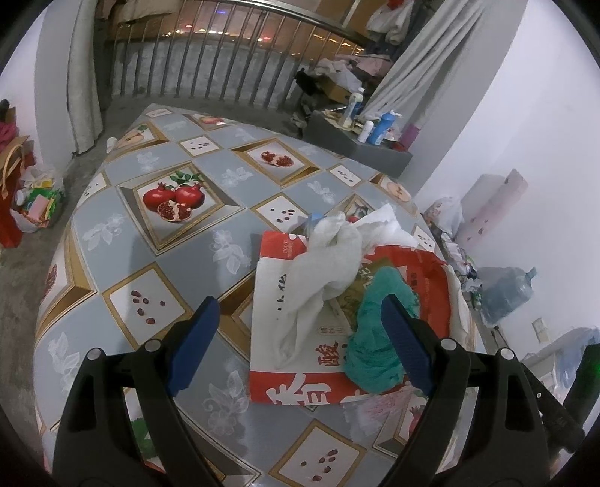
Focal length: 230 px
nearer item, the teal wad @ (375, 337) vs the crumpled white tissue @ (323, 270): The teal wad
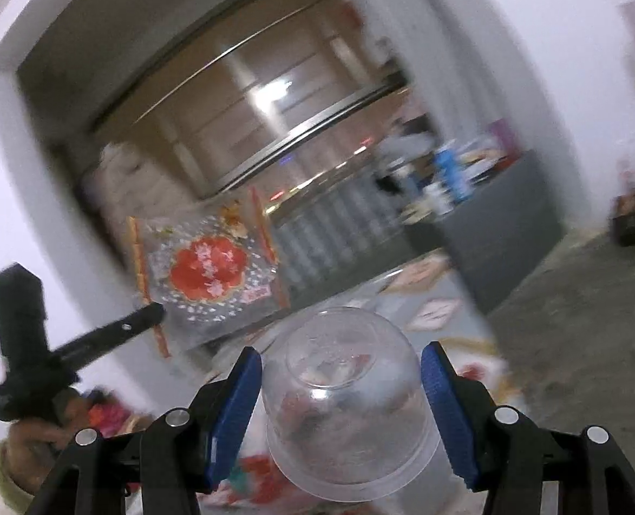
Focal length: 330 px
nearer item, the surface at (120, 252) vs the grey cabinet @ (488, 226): The grey cabinet @ (488, 226)
